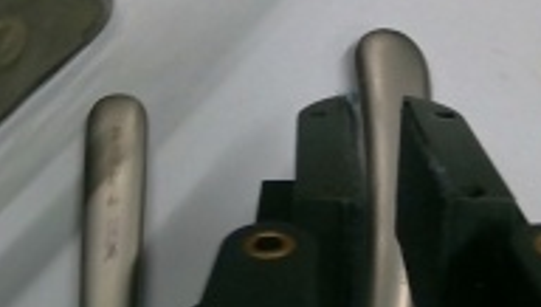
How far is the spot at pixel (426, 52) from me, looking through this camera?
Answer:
Maybe 0.155 metres.
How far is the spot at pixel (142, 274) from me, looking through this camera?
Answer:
Maybe 0.128 metres.
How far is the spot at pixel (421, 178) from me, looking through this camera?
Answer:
Maybe 0.084 metres.
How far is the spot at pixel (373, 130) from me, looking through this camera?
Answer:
Maybe 0.131 metres.
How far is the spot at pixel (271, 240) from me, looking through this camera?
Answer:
Maybe 0.071 metres.
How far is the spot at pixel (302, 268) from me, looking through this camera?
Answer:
Maybe 0.066 metres.
